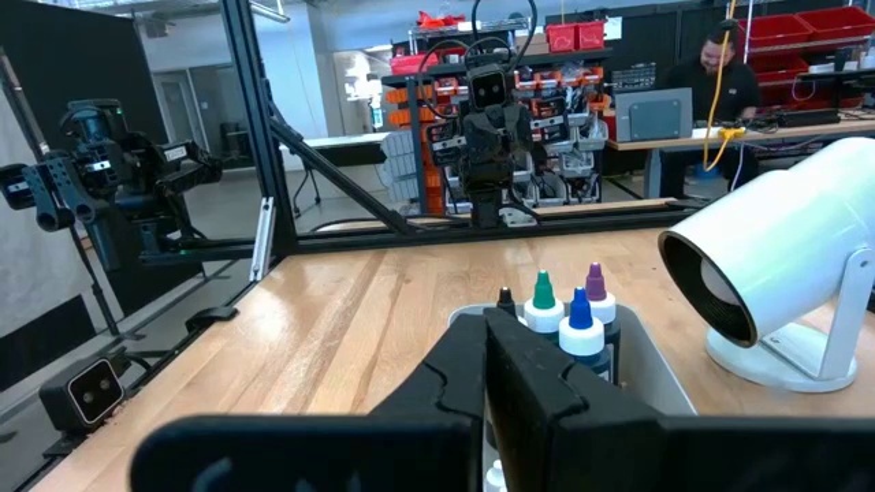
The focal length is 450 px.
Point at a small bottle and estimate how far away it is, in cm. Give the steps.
Location: (581, 328)
Edge pixels: (560, 340), (603, 332)
Span in the image = √((603 − 560)² + (340 − 332)²) = 44 px
Real span ≈ 2.8 cm
Distance from the camera = focal length × real span ÷ span in the image = 450 × 2.8 ÷ 44 = 28.6 cm
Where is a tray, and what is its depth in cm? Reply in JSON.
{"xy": [648, 380], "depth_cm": 29.1}
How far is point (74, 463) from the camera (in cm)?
34.4
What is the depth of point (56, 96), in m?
2.103
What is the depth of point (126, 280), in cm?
249.5
